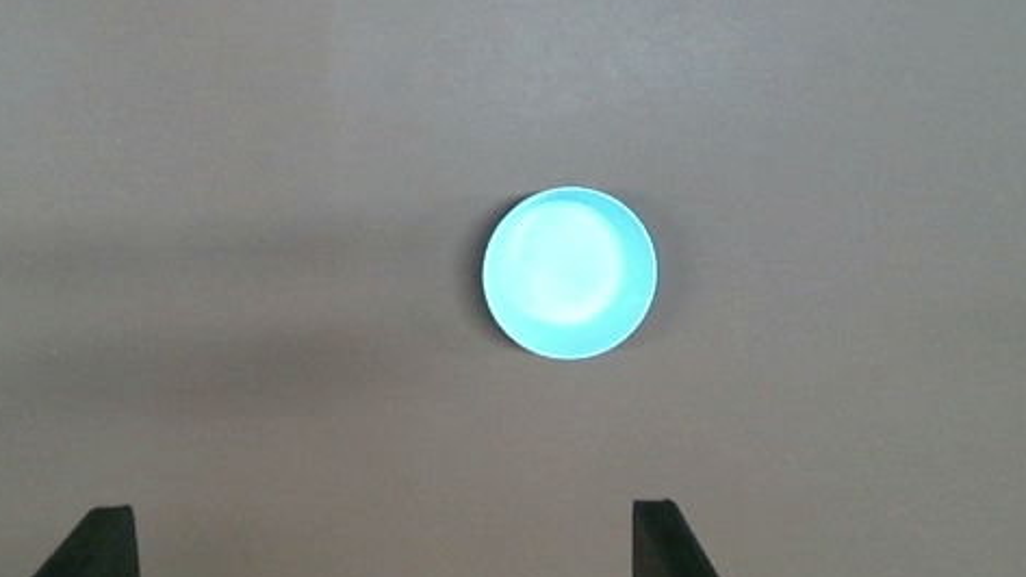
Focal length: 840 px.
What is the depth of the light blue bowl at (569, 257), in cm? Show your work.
Actual span ≈ 12.0 cm
Opposite edges: (484, 273), (656, 273)
Span in the image = 656 − 484 = 172 px
Depth = focal length × actual span / span in the image = 840 × 12.0 / 172 = 58.6 cm
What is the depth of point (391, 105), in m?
0.61
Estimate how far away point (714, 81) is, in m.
0.60
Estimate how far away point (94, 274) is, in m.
0.62
